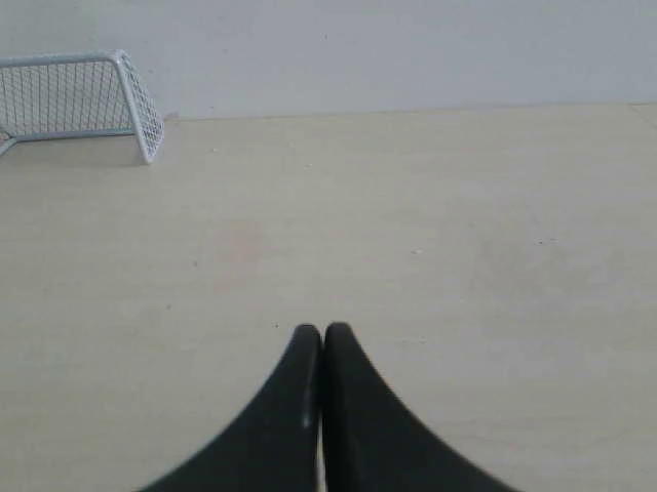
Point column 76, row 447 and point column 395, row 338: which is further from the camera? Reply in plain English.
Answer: It's point column 395, row 338.
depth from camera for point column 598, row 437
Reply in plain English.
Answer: It's about 277 millimeters away.
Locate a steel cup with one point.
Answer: No steel cup in view, so I can't say.
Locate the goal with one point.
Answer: column 72, row 97
